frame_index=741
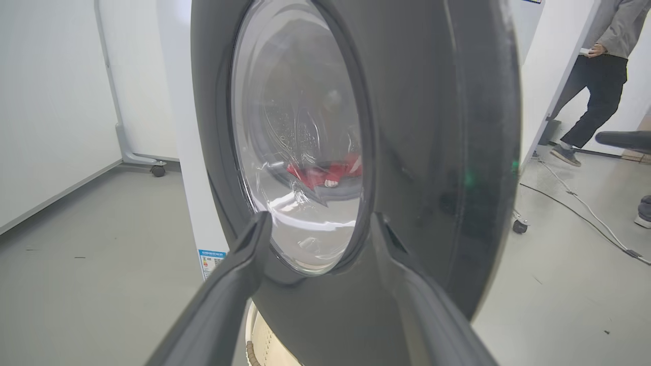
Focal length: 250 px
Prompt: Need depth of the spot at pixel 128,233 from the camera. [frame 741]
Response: 30.6 inches

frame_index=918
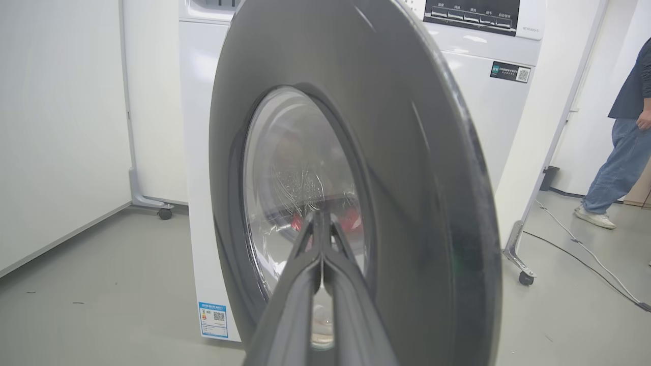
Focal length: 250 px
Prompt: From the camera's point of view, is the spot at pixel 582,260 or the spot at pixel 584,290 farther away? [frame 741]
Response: The spot at pixel 582,260

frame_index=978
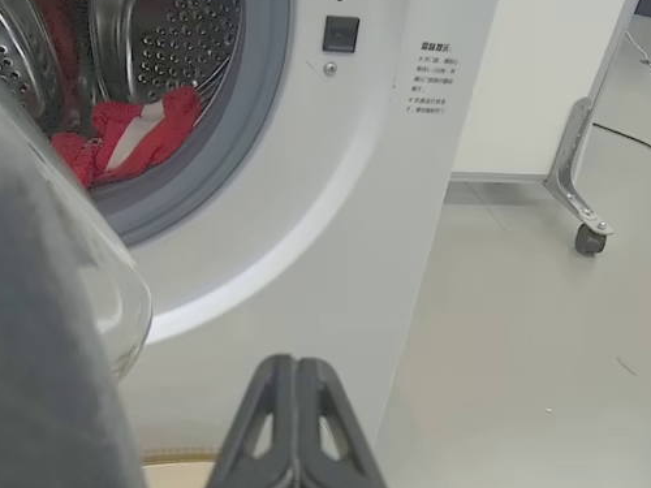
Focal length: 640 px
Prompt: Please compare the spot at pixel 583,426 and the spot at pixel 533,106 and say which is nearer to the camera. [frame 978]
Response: The spot at pixel 583,426

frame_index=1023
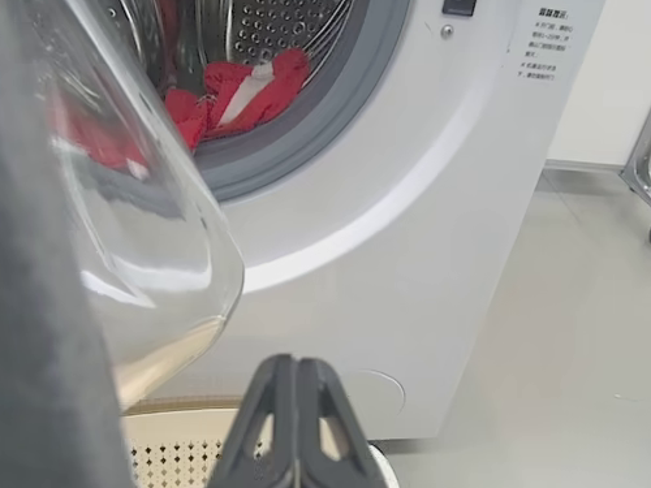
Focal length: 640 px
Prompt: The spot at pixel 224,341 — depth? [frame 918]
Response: 24.0 inches

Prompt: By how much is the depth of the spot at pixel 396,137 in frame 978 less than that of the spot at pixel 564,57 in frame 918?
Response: 15.8 inches

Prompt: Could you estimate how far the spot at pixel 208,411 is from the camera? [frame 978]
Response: 20.5 inches

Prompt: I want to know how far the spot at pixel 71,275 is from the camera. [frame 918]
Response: 29.2 inches

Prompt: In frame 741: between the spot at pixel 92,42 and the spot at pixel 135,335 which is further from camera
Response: The spot at pixel 92,42

